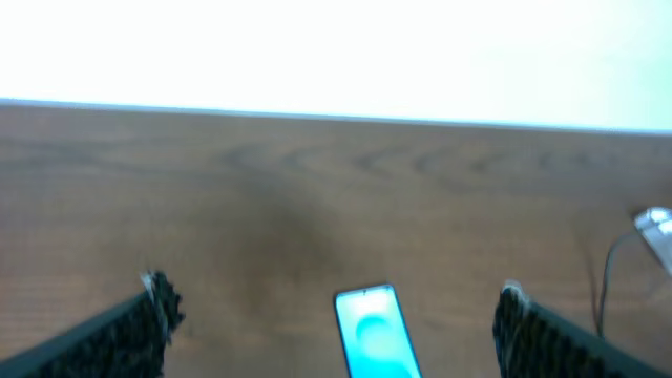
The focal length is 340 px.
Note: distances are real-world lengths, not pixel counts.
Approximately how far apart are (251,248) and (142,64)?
29.6 centimetres

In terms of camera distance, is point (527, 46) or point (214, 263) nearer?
point (214, 263)

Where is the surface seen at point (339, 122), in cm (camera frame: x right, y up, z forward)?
(0.1, 11.1, 56.8)

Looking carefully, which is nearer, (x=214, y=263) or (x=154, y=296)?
(x=154, y=296)

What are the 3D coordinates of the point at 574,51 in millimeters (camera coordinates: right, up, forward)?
(375, 218, 537)

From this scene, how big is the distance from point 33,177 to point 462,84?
620mm

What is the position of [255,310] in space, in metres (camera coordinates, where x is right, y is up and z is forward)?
(-0.091, -0.132, 0.372)

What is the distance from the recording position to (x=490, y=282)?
0.439 metres

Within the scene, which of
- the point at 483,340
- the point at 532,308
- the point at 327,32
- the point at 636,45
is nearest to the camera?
the point at 532,308

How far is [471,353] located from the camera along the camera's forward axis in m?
0.383

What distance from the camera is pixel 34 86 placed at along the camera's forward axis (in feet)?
1.543

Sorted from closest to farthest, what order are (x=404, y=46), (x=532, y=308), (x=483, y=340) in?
(x=532, y=308) → (x=483, y=340) → (x=404, y=46)

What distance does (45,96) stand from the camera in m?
0.484

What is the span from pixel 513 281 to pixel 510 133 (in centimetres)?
30.4

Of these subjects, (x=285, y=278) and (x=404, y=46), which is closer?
(x=285, y=278)

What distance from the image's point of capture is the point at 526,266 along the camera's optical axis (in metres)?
0.464

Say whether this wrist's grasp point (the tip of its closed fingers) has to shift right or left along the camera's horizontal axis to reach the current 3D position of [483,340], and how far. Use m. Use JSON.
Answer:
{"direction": "right", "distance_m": 0.169}

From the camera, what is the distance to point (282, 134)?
531 mm

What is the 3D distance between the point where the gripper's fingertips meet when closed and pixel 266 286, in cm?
31.5

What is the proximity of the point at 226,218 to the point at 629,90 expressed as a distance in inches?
28.90

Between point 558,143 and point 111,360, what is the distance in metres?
0.743

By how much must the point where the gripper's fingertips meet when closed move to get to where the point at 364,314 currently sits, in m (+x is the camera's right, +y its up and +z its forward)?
(0.030, -0.106, 0.285)

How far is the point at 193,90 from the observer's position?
0.506 meters

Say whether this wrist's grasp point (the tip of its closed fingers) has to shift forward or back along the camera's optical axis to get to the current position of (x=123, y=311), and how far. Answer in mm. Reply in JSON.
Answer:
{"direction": "back", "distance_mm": 19}

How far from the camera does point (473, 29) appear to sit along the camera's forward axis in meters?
0.482

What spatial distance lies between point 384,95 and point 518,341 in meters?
0.506

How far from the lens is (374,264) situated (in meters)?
0.428
